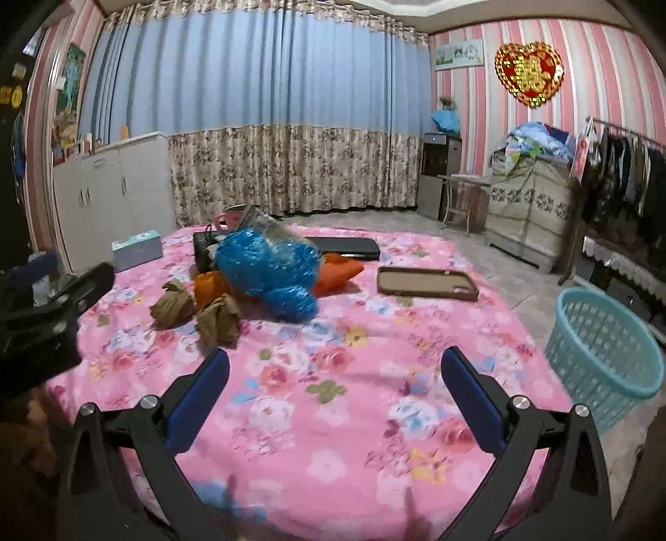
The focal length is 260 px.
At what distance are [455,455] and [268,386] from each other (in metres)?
0.155

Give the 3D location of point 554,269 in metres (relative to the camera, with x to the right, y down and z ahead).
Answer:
(1.838, -0.025, 1.552)

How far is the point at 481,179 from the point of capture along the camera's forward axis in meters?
2.177

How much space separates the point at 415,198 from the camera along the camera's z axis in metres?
3.018

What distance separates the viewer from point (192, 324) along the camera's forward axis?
0.255 metres

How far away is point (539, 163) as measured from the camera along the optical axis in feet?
4.434

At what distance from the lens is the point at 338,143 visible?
2453 millimetres

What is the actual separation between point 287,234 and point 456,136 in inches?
115.07

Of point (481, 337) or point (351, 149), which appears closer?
point (481, 337)

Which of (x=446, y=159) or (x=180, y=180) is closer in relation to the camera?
(x=180, y=180)

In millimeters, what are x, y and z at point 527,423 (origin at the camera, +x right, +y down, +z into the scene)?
(56, 43, 48)

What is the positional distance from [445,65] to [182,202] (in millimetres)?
3384

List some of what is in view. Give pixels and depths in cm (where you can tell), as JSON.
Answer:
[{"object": "light blue basket", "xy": [604, 354]}, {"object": "crumpled blue plastic bag", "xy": [271, 271], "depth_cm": 26.7}, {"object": "brown phone case", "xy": [427, 283], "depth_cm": 35.6}, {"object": "black flat case", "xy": [346, 248], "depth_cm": 44.4}, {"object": "tissue box", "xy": [137, 249], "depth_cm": 38.8}]

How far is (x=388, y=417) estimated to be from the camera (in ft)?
0.543

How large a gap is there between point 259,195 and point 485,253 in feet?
6.912

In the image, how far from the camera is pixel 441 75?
2.308 metres

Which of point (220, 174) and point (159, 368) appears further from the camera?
point (220, 174)

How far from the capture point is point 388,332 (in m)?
0.255
